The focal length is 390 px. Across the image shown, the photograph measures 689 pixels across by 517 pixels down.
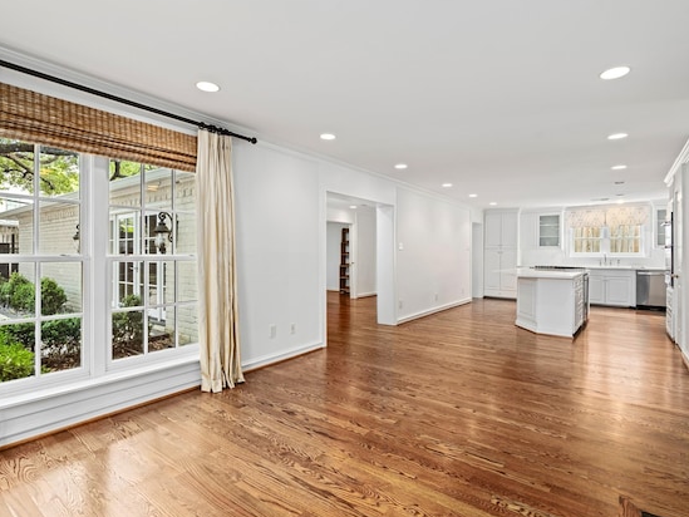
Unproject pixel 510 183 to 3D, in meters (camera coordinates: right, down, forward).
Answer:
(2.90, -1.30, 6.73)

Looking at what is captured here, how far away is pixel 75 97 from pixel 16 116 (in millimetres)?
418

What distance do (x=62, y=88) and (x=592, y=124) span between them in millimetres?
4363

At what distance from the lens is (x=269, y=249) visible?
4.28m

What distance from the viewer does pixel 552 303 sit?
228 inches

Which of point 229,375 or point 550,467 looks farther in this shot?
point 229,375

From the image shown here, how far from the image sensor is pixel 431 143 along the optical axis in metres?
4.36

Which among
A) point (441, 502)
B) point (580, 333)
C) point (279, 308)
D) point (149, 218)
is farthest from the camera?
point (580, 333)

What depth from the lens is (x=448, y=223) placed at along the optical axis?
8599 millimetres

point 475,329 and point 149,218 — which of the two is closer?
point 149,218

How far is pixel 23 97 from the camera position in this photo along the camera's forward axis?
2.46 meters

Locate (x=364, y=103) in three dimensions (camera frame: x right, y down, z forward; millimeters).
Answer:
(168, -1280, 3199)

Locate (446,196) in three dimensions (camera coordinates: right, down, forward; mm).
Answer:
(2175, -1326, 8242)

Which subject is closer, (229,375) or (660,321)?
(229,375)

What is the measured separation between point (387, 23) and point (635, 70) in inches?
69.8

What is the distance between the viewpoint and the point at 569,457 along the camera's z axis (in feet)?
7.85

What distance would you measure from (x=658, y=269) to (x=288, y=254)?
8702mm

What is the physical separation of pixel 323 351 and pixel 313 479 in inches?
107

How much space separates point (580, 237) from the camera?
9.66m

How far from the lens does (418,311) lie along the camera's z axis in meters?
7.36

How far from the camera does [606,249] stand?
9369 millimetres

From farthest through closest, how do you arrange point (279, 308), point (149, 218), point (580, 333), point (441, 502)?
point (580, 333), point (279, 308), point (149, 218), point (441, 502)

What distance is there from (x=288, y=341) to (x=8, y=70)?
3326 millimetres
